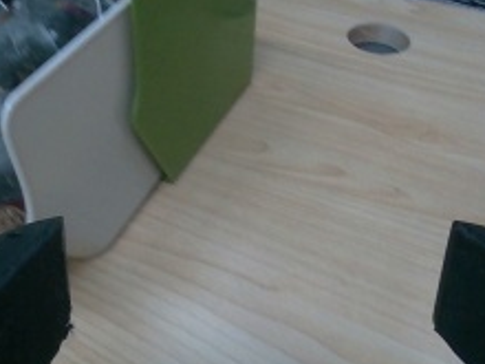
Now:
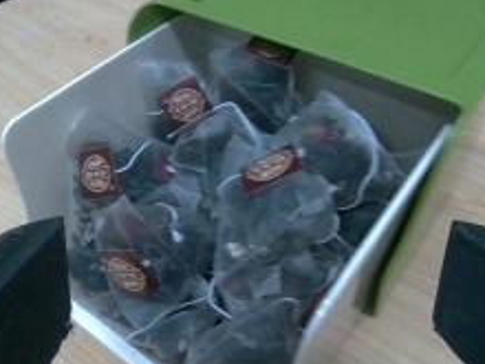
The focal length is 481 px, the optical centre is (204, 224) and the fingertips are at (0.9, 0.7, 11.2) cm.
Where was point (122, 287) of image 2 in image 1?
out of view
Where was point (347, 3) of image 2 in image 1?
out of view
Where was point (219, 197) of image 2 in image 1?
out of view
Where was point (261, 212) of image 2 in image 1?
out of view
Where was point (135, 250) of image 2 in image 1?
out of view
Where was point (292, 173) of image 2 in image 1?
[6, 20]
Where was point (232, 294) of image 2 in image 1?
out of view
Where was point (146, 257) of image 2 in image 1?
out of view
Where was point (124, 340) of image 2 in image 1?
out of view
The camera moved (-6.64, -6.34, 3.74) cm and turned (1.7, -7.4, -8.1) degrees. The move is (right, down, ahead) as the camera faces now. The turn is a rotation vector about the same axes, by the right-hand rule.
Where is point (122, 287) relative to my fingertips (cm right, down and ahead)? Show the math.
Match in image 1: out of view, so can't triangulate
Estimated depth ≈ 17.7 cm
Right of the camera = (x - centre x) · depth / focal length = (122 - 204) · 17.7 / 481 = -3.0 cm
Down from the camera = (y - centre y) · depth / focal length = (287 - 224) · 17.7 / 481 = 2.3 cm
From the fingertips = (right, down, depth) - fingertips = (-3.0, 2.3, 17.7) - (0.9, 0.7, 11.2) = (-3.9, 1.6, 6.5) cm
Between the fingers? no
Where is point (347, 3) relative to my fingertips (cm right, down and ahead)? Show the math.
Match in image 1: out of view, so can't triangulate
Estimated depth ≈ 21.7 cm
Right of the camera = (x - centre x) · depth / focal length = (347 - 204) · 21.7 / 481 = 6.5 cm
Down from the camera = (y - centre y) · depth / focal length = (3 - 224) · 21.7 / 481 = -10.0 cm
From the fingertips = (right, down, depth) - fingertips = (6.5, -10.0, 21.7) - (0.9, 0.7, 11.2) = (5.6, -10.7, 10.5) cm
Between the fingers? no
